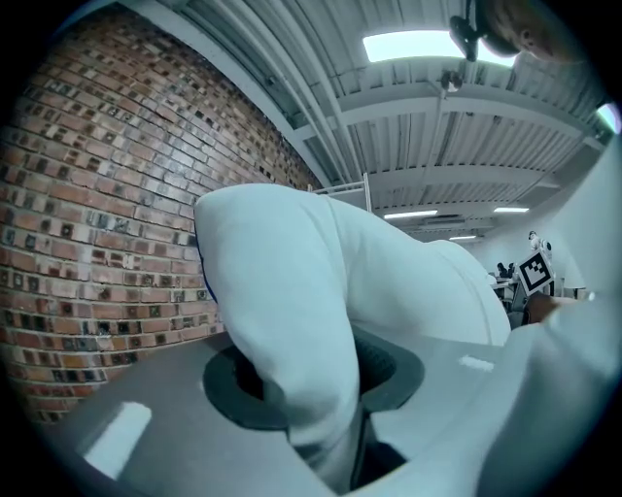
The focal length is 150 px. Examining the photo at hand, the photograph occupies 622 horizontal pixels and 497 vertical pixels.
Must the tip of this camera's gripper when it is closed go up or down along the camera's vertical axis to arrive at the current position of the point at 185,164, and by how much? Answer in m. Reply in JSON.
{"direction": "up", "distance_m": 0.437}

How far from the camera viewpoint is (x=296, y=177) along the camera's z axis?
141.2 centimetres

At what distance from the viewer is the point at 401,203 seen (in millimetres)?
3526

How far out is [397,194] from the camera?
3.15 m

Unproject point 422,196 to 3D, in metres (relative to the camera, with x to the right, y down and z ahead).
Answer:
(2.793, -1.275, 3.030)

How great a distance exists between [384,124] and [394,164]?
90.2 centimetres

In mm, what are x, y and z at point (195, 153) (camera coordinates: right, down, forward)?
(-563, -462, 537)

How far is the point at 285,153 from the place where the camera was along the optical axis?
123.6cm

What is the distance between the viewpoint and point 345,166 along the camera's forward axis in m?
1.86

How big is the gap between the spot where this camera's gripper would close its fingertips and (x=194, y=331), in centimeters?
73.7

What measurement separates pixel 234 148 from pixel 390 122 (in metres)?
1.96

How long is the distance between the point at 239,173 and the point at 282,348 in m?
0.99

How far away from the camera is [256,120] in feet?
2.90

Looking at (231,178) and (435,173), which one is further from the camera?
(435,173)

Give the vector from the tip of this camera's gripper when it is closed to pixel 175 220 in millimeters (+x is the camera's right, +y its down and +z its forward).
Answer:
(-574, -166, 372)

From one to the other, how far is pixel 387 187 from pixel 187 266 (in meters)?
3.04

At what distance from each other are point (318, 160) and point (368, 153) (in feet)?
2.96

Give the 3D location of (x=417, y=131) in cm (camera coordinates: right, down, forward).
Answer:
(149.5, -162.5, 144.8)

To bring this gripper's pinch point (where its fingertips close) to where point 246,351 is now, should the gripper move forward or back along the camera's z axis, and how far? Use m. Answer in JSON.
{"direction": "back", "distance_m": 0.064}

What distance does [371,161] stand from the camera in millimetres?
2247

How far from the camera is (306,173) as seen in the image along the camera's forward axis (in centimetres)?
160.9

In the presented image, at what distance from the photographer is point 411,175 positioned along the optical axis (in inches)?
88.47

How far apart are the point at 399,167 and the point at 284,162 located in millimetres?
2289

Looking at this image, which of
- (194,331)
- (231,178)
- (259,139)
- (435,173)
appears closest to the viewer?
(194,331)

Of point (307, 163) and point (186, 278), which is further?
point (307, 163)

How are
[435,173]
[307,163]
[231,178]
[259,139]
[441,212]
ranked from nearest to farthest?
[231,178]
[259,139]
[307,163]
[435,173]
[441,212]

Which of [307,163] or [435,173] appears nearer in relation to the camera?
[307,163]
